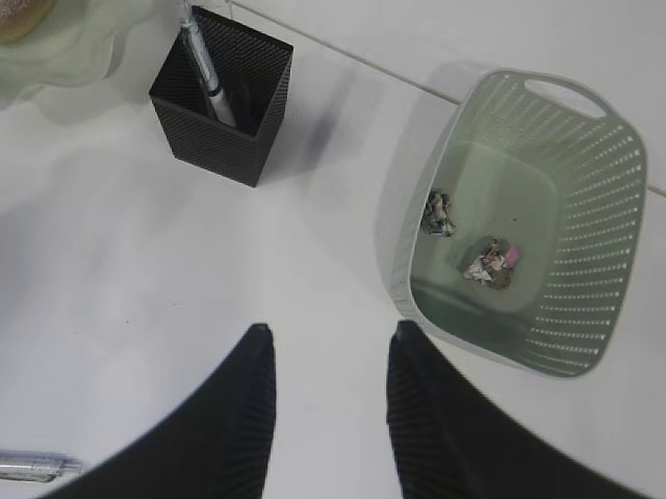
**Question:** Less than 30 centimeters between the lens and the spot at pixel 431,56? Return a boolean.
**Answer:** False

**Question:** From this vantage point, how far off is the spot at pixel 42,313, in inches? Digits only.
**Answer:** 15.1

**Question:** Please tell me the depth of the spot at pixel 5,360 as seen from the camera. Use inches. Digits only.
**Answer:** 14.7

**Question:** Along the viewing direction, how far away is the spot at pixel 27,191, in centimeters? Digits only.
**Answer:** 40.2

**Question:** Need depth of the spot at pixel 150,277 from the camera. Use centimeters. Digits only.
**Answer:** 40.1

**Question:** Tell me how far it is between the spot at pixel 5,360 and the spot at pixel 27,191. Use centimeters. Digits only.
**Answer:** 12.8

